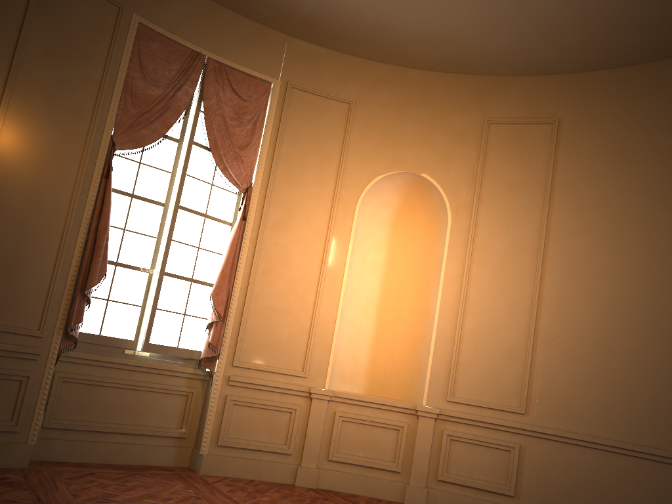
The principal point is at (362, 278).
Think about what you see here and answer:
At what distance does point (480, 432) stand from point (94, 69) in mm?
4508

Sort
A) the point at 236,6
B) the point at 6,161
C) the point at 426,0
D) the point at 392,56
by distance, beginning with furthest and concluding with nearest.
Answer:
the point at 392,56 → the point at 236,6 → the point at 426,0 → the point at 6,161

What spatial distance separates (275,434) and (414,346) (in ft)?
5.31

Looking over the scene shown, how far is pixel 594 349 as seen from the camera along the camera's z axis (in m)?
5.00

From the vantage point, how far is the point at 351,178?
581cm

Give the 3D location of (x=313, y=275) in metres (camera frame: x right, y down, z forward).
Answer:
(-0.48, -0.03, 5.62)

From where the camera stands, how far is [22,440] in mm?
4359

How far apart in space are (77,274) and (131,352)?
33.3 inches

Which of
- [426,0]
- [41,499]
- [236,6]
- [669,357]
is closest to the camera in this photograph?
[41,499]

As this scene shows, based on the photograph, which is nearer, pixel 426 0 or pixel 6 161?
pixel 6 161

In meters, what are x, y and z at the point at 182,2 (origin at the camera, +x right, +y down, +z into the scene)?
(-1.63, -2.49, 5.26)

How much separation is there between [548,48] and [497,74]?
2.18 feet

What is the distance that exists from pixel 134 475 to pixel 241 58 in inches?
152

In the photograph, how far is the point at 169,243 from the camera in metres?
5.20

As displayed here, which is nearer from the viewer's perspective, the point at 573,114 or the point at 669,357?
the point at 669,357

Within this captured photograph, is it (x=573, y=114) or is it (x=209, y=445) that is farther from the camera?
(x=573, y=114)

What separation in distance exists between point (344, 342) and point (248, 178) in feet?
6.08

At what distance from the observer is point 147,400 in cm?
516

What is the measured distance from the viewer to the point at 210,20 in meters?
5.42

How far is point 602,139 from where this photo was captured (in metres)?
5.37

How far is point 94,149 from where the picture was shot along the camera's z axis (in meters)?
4.73

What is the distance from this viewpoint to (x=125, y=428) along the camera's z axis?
503 cm

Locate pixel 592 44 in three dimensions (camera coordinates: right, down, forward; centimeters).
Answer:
(204, -208, 517)
